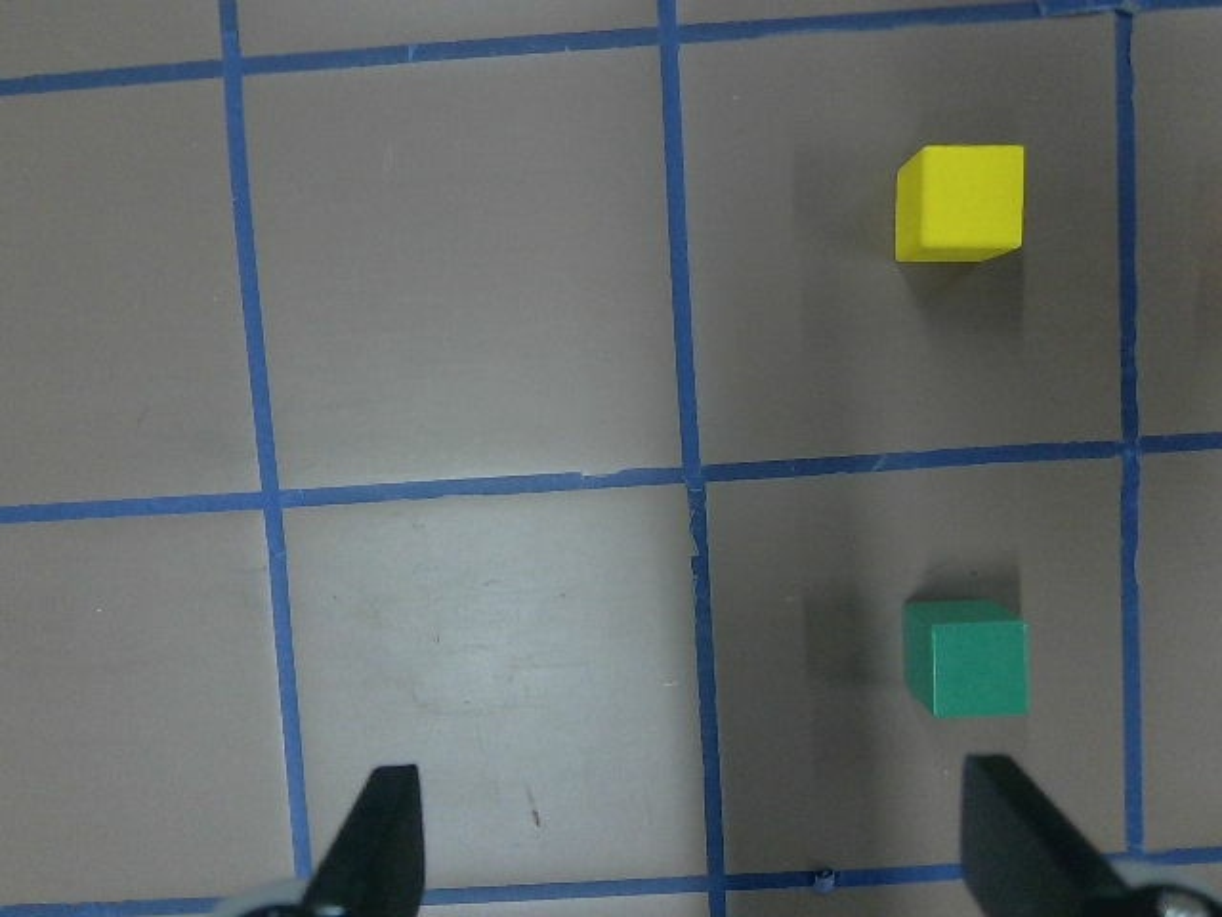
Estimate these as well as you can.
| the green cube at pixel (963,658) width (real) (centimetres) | 6 |
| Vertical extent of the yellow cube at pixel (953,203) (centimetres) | 5 |
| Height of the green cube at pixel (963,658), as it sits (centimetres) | 6 |
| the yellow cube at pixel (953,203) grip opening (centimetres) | 6 |
